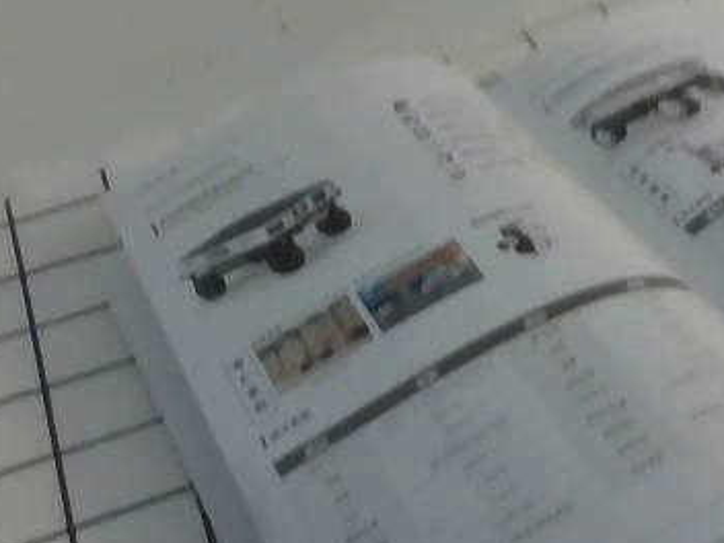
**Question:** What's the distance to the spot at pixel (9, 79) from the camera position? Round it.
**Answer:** Estimated at 62 centimeters.

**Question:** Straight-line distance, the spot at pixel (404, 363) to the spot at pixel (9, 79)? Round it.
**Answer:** Approximately 28 centimeters.

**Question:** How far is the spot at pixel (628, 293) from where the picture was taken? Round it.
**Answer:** It's 47 centimeters away.

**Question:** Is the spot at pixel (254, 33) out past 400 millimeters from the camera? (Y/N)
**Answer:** Y

